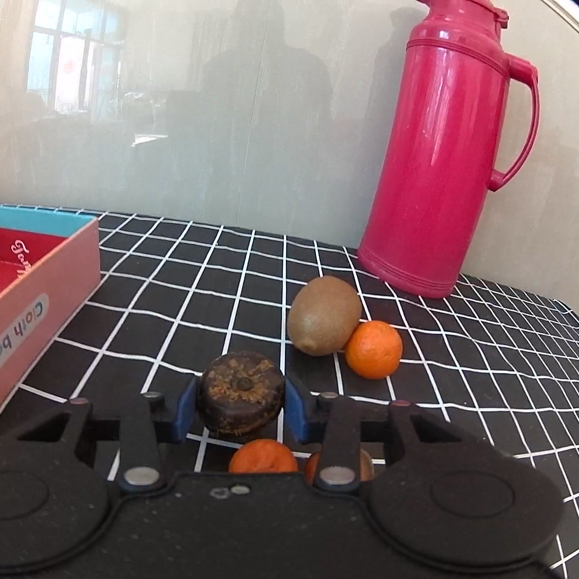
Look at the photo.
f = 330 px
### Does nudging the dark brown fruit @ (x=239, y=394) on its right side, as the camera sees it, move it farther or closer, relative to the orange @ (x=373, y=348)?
farther

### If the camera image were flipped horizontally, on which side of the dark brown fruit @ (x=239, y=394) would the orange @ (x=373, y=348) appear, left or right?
left

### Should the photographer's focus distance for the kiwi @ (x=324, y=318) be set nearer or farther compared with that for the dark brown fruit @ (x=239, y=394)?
farther

